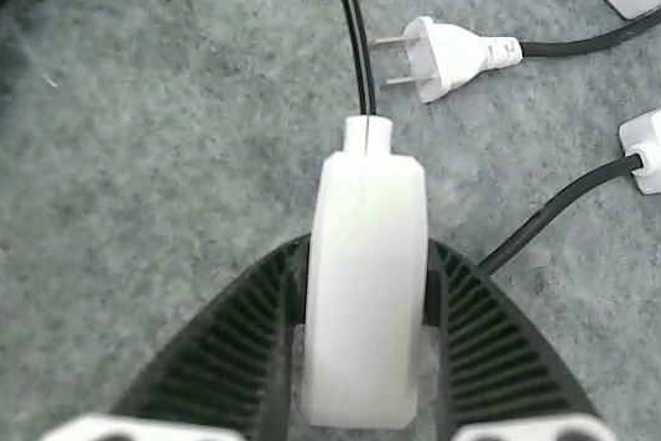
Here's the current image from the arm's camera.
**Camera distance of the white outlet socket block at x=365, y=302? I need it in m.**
0.113m

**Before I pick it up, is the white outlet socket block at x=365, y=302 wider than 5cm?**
Nope

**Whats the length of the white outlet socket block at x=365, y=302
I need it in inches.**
2.5in

